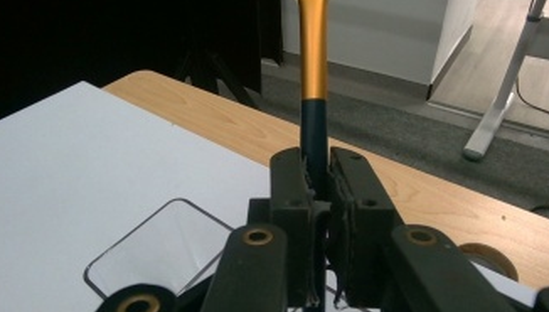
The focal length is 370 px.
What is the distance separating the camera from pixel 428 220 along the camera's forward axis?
1.070 ft

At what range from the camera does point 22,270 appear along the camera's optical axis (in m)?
0.287

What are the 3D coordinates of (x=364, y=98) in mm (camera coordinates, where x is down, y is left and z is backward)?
(-257, -406, -1646)

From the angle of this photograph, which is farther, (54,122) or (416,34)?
(416,34)

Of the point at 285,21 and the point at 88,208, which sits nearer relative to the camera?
the point at 88,208

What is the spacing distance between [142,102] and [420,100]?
1395 millimetres

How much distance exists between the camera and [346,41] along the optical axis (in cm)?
166.8

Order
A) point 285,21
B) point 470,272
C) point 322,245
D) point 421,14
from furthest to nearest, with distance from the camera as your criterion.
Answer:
point 285,21 → point 421,14 → point 322,245 → point 470,272

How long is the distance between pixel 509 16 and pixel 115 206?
8.932ft

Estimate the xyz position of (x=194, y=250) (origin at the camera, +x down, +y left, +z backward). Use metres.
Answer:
(0.055, 0.047, -0.214)

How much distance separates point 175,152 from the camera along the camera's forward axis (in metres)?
0.392

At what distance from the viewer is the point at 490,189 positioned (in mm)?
1201

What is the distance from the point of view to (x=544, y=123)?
144.8 cm

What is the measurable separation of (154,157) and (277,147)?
13.5cm

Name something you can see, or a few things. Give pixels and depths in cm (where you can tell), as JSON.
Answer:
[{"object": "brush", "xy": [312, 63]}, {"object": "organiser", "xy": [152, 253], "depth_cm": 19.4}]

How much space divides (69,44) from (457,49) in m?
1.745

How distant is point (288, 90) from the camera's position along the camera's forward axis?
1.750 m

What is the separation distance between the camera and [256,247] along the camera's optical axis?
69mm
